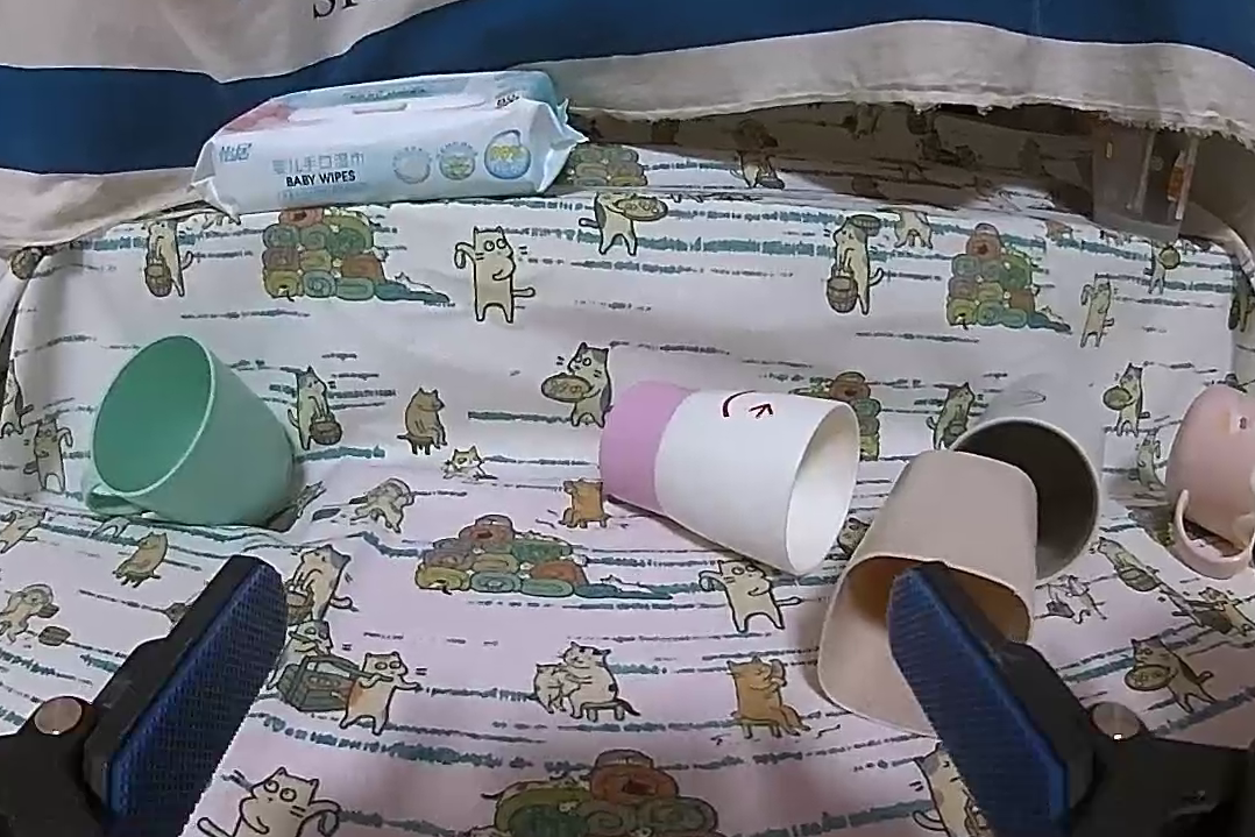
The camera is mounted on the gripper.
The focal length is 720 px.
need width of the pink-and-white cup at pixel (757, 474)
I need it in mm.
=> 67
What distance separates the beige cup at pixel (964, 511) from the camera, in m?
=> 0.221
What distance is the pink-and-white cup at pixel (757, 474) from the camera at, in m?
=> 0.279
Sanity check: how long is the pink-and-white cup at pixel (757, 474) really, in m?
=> 0.126
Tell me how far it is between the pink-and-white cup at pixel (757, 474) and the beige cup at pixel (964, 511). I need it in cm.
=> 8.6
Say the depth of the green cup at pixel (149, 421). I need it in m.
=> 0.339
